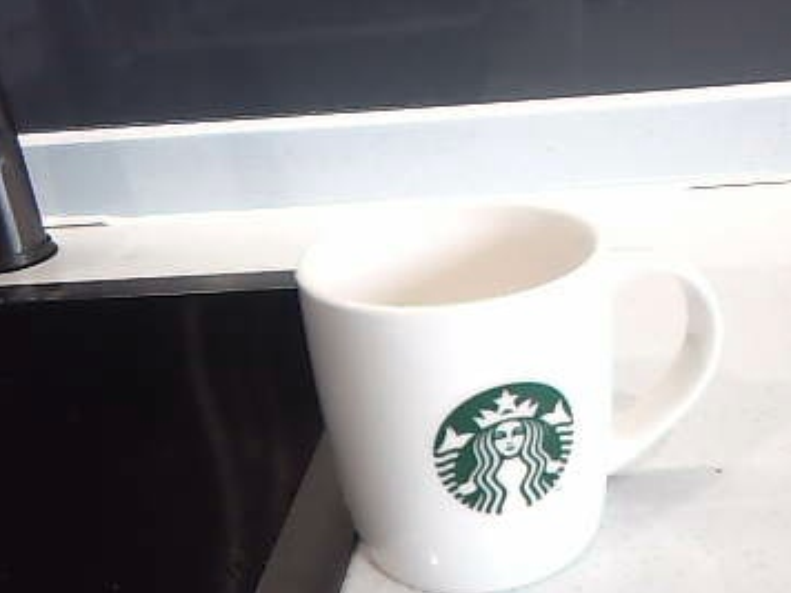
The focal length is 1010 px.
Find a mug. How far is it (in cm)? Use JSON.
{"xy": [461, 320], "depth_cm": 24.1}
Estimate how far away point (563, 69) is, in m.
0.595
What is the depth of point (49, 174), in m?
0.616
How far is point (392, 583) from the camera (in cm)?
28.7
